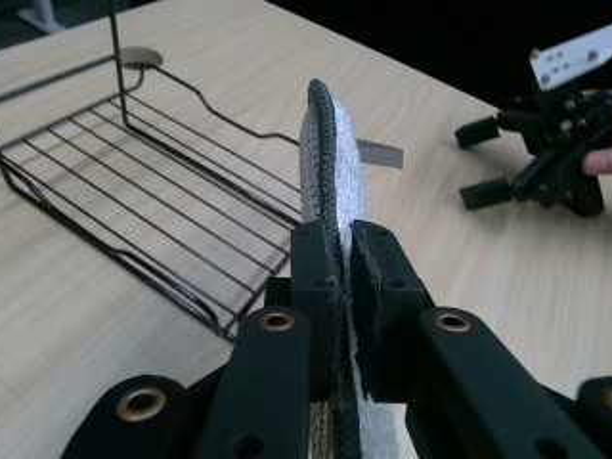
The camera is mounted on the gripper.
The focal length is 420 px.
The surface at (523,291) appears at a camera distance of 329 mm.
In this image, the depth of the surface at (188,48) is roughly 466 mm.
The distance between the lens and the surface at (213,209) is 313 mm.
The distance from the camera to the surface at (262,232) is 309 mm.
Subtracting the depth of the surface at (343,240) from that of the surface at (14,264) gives 139 mm.
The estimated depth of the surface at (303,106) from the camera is 437 mm.
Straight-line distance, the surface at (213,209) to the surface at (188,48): 251 mm.
